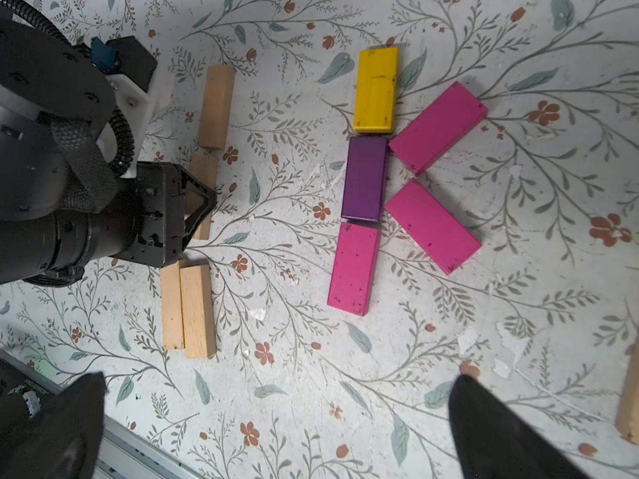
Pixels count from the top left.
Input: Before approaching the purple block seen at 368,147, how far must I move horizontally and vertically to be lined up?
Output: Right 66mm and up 1mm.
Input: Is the gripper lined up with the magenta block seen at 457,111 to within 51mm? (Y/N)
Output: N.
Input: Right or left: which way to slide the gripper toward the yellow block seen at 378,62?
Output: Right.
Input: In image space from the wrist cam, does the gripper go up or down toward the yellow block seen at 378,62?
Output: Up.
